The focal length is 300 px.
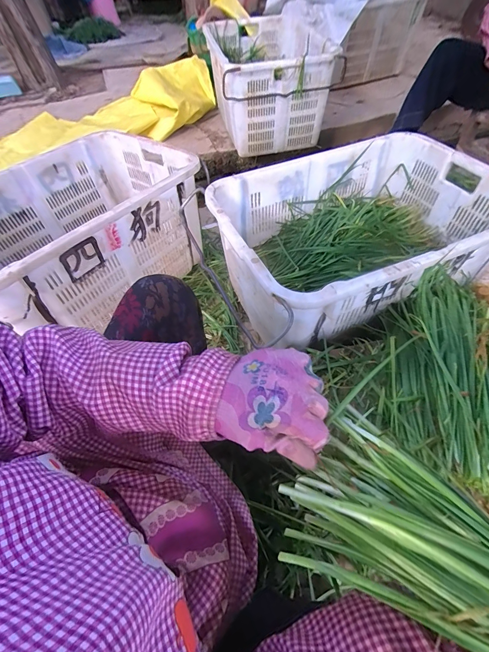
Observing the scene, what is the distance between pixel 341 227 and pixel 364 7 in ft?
4.86

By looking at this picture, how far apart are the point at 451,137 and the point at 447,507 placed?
231.8 cm

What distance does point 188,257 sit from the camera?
1019mm

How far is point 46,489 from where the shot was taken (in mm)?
207

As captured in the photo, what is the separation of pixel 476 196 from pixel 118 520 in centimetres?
98.5

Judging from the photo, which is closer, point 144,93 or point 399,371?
point 399,371

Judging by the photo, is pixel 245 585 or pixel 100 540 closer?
pixel 100 540

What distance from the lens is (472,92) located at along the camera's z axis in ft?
3.84

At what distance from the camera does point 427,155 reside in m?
0.86

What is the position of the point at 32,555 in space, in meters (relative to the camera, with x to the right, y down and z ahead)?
(-0.126, 0.137, 0.178)

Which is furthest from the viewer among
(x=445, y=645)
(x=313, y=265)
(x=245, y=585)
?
(x=313, y=265)

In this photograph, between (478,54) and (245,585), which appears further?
(478,54)

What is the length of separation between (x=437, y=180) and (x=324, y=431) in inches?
35.96

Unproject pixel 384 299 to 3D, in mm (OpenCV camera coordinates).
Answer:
(300, -56, 642)

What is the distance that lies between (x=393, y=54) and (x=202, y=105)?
119.8 centimetres

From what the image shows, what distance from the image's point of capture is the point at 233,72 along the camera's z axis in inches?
43.96

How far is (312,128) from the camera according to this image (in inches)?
52.87

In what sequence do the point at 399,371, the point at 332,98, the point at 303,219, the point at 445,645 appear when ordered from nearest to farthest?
the point at 445,645, the point at 399,371, the point at 303,219, the point at 332,98

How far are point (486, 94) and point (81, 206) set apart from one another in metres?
1.59

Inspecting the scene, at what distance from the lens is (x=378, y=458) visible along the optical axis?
239mm

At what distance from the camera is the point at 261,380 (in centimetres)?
24.2

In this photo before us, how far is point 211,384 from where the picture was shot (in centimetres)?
25.1

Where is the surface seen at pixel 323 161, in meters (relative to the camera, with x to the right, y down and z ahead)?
(0.219, -0.454, 0.829)
